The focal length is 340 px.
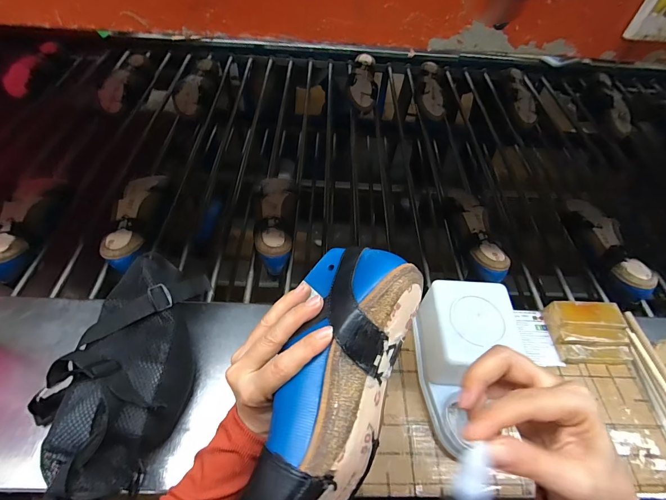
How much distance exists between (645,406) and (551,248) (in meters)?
0.707

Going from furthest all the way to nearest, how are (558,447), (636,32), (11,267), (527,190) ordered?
1. (527,190)
2. (11,267)
3. (636,32)
4. (558,447)

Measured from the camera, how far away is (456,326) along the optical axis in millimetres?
395

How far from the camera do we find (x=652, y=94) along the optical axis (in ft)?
3.768

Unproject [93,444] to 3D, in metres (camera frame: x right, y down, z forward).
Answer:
(-0.230, 0.187, 0.322)

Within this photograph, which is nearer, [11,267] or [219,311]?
[219,311]

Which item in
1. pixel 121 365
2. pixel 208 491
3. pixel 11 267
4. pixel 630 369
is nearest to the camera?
pixel 208 491

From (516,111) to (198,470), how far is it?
1085 mm

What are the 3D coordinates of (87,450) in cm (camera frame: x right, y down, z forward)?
(-23.4, 19.1, 32.0)

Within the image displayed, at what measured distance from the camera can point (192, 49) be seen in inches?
43.23

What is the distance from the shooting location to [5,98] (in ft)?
2.919

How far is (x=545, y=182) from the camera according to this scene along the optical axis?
109.1 cm

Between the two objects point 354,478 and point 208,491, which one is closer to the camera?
point 354,478

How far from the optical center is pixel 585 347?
0.478m

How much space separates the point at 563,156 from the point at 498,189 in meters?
0.223

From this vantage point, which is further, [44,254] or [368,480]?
[44,254]

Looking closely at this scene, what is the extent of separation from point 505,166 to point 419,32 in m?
1.121

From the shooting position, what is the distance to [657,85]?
45.22 inches

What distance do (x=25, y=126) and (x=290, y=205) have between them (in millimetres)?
740

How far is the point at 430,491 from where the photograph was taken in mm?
381

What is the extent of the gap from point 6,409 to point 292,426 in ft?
1.447

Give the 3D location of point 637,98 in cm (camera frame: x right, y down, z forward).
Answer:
(106.1, -52.9, 117.1)

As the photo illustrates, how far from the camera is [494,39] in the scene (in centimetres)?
24.3
